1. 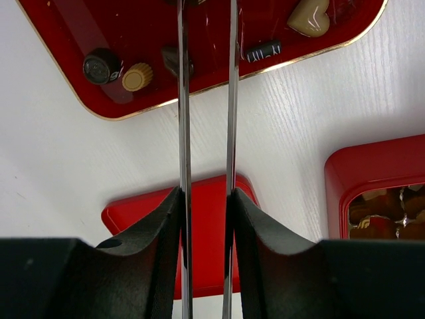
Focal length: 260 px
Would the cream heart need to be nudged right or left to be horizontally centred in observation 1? Left
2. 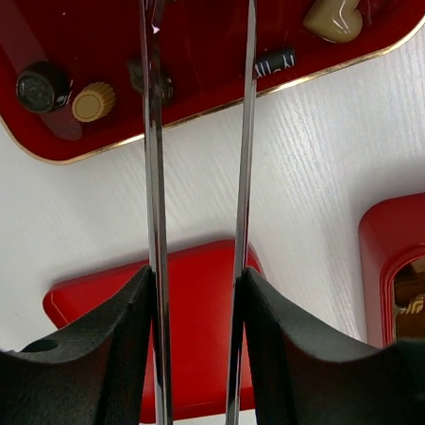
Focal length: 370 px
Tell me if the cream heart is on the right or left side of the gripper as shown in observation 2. Right
